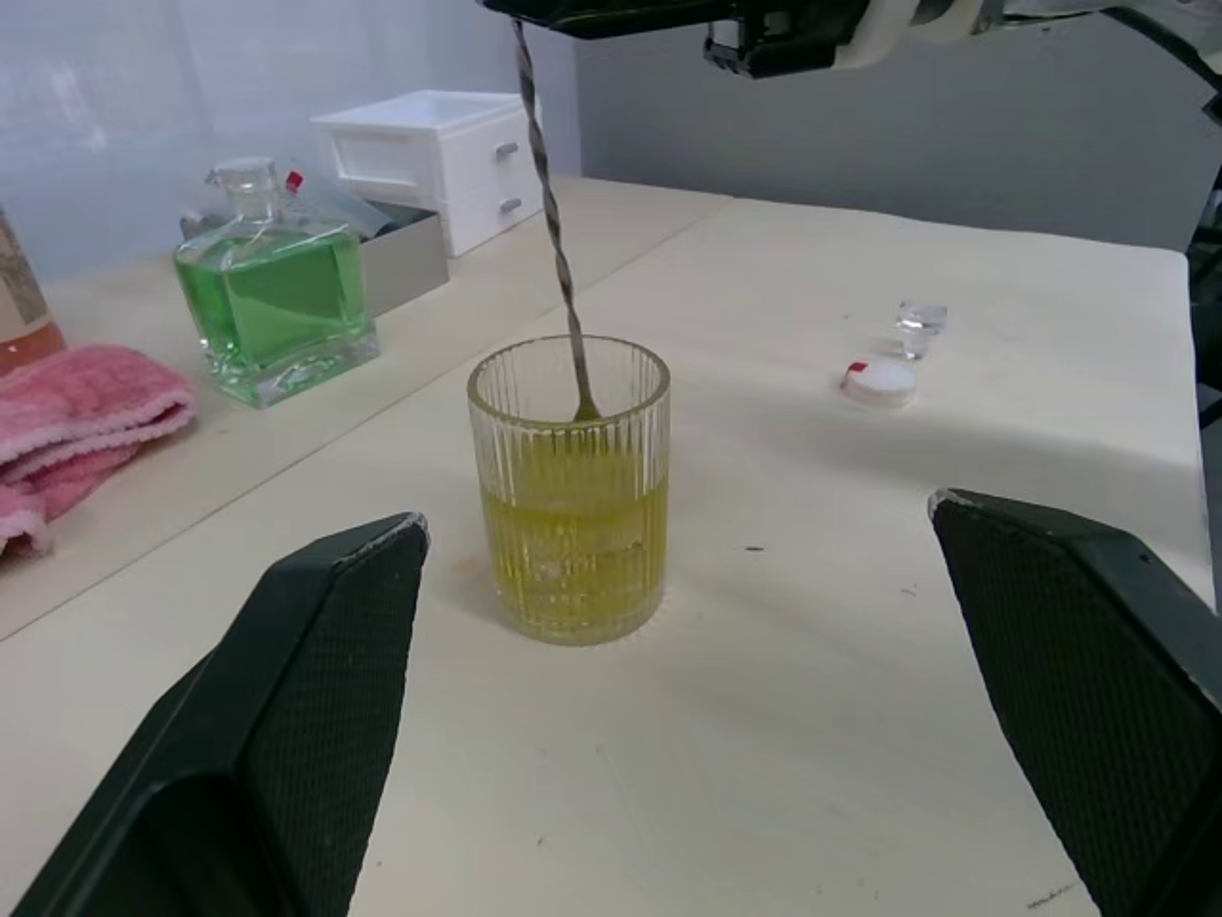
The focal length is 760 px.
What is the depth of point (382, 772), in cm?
8.2
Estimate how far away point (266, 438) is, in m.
0.404
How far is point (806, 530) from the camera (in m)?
0.326
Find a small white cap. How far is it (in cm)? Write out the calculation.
Pixel: (884, 383)
Edge pixels: (842, 383), (915, 383)
Span in pixels = 915 - 842 = 73 px
True span ~ 3.9 cm
Distance from the camera = focal length * true span / span in pixels = 760 * 3.9 / 73 = 40.6 cm
